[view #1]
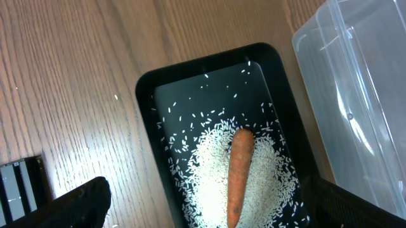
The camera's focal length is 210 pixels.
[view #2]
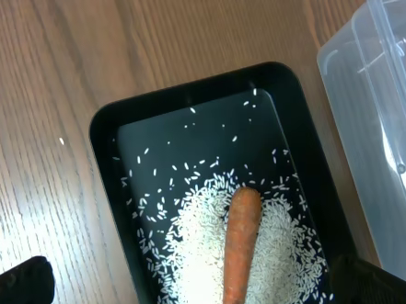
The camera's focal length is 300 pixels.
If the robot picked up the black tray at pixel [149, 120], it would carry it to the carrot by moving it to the right in the frame.
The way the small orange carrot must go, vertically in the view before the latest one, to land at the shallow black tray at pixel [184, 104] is up.
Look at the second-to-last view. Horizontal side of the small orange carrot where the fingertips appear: left
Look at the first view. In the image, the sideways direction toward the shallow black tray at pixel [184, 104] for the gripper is left.
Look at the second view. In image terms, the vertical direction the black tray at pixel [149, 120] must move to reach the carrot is down.
